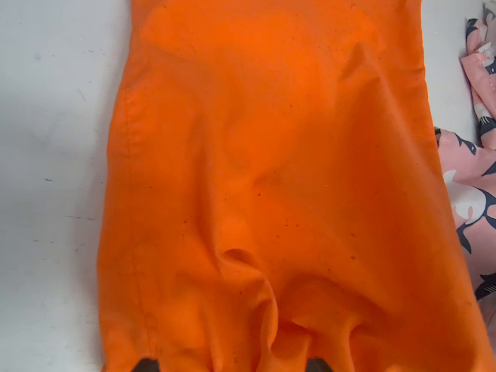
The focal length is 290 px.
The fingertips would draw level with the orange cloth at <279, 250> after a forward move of 11.2 centimetres.
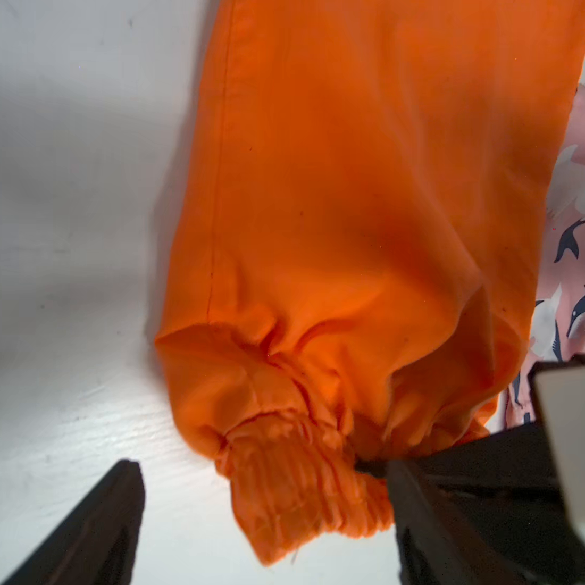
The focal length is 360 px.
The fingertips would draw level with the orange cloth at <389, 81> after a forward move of 14.4 centimetres.
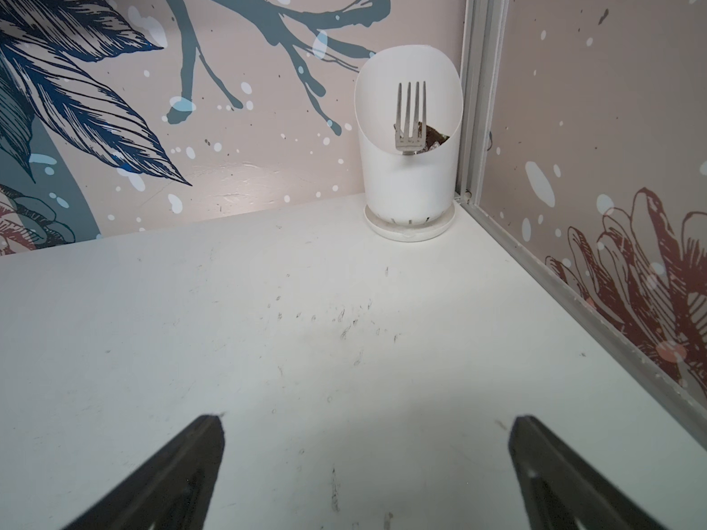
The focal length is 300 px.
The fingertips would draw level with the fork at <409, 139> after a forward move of 26.5 centimetres.
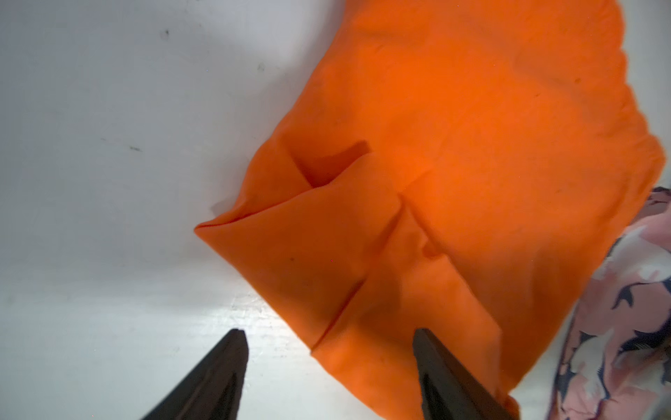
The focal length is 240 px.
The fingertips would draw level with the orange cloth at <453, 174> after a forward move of 9.0 centimetres.
